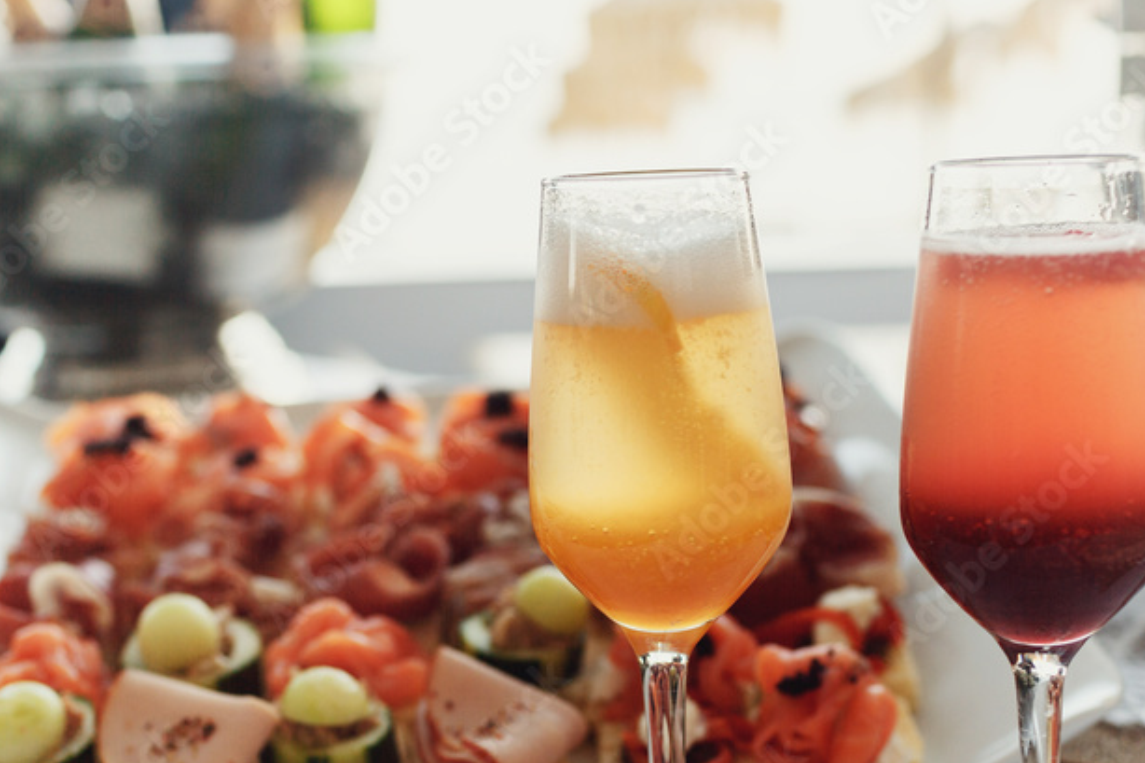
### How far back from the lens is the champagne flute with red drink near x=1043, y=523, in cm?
54.4

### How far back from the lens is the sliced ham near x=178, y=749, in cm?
62.4

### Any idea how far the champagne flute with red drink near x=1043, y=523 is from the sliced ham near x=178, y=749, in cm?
23.7

